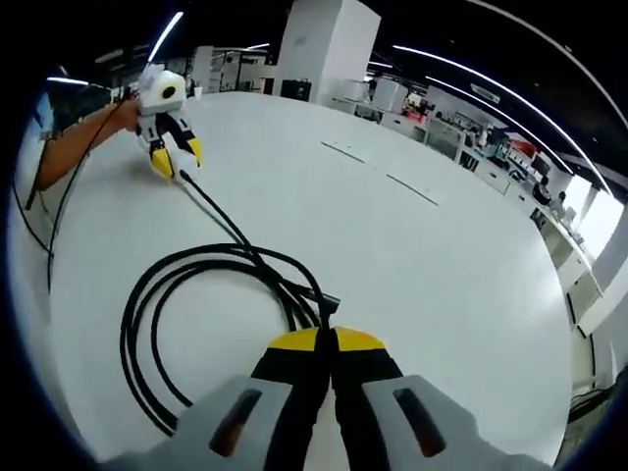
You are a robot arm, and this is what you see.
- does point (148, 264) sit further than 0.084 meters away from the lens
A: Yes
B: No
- A
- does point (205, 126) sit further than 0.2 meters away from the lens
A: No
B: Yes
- B
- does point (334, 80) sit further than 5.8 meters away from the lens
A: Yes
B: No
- B
